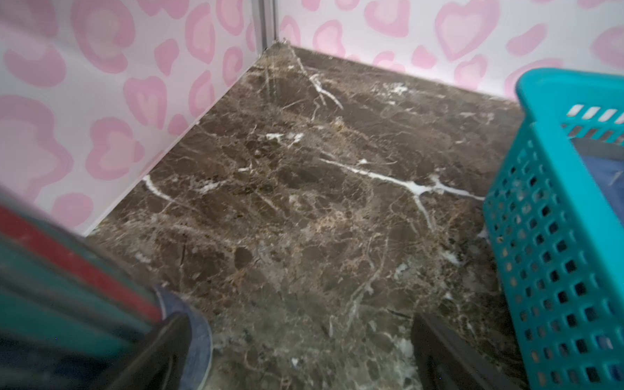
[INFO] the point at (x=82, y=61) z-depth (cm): 20.4
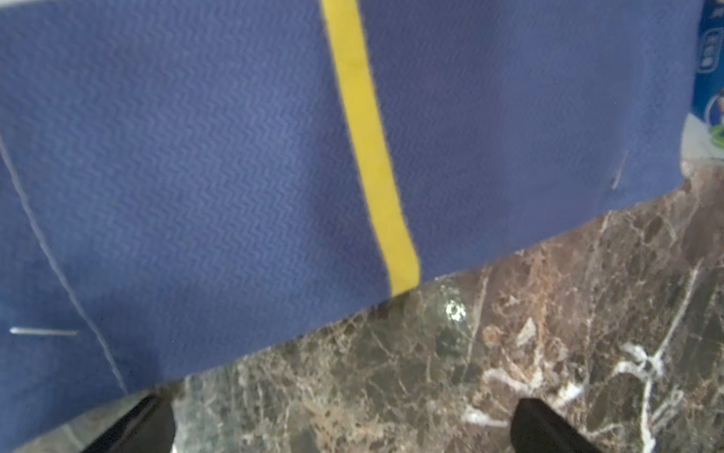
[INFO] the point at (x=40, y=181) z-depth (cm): 6.9
